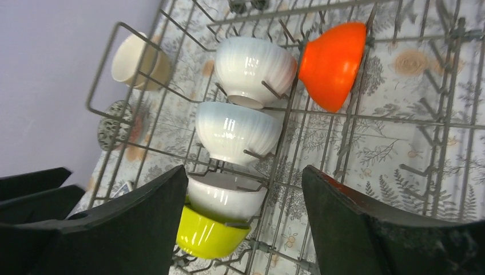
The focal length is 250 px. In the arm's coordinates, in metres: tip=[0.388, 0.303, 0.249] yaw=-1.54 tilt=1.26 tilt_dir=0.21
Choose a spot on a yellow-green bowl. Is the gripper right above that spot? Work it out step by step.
Yellow-green bowl: pixel (209, 240)
Spot straight below the gripper: (328, 202)
Offset right in the picture: about -0.110 m
Offset up in the picture: about -0.047 m
Picture right, in the arm's axes = (cos(yaw), sin(yaw)) = (cos(-1.54), sin(-1.54)) = (0.031, -1.000)
Picture up, in the arm's axes = (-sin(yaw), cos(yaw)) = (1.000, 0.031)
Move = offset right * picture right + offset up * picture up = -0.110 * (0.031, -1.000) + (-0.047) * (1.000, 0.031) = (-0.050, 0.109) m
Target = tip + move = (0.388, 0.303) + (-0.050, 0.109) = (0.338, 0.412) m
Distance to move = sqrt((-0.050)^2 + 0.109^2) = 0.120 m
Lined up (within 0.02 m)? 0.120 >= 0.02, so no
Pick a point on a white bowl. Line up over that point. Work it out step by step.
White bowl: pixel (253, 61)
Spot straight below the gripper: (328, 202)
Offset right in the picture: about -0.042 m
Offset up in the picture: about 0.157 m
Picture right, in the arm's axes = (cos(yaw), sin(yaw)) = (cos(-1.54), sin(-1.54)) = (0.031, -1.000)
Picture up, in the arm's axes = (-sin(yaw), cos(yaw)) = (1.000, 0.031)
Move = offset right * picture right + offset up * picture up = -0.042 * (0.031, -1.000) + 0.157 * (1.000, 0.031) = (0.156, 0.047) m
Target = tip + move = (0.388, 0.303) + (0.156, 0.047) = (0.544, 0.350) m
Distance to move = sqrt(0.156^2 + 0.047^2) = 0.163 m
Lined up to begin with (within 0.02 m)? 0.163 >= 0.02, so no
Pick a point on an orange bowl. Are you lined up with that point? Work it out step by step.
Orange bowl: pixel (334, 52)
Spot straight below the gripper: (328, 202)
Offset right in the picture: about 0.048 m
Offset up in the picture: about 0.151 m
Picture right, in the arm's axes = (cos(yaw), sin(yaw)) = (cos(-1.54), sin(-1.54)) = (0.031, -1.000)
Picture up, in the arm's axes = (-sin(yaw), cos(yaw)) = (1.000, 0.031)
Move = offset right * picture right + offset up * picture up = 0.048 * (0.031, -1.000) + 0.151 * (1.000, 0.031) = (0.152, -0.043) m
Target = tip + move = (0.388, 0.303) + (0.152, -0.043) = (0.540, 0.260) m
Distance to move = sqrt(0.152^2 + (-0.043)^2) = 0.158 m
Lined up (within 0.02 m)? 0.158 >= 0.02, so no
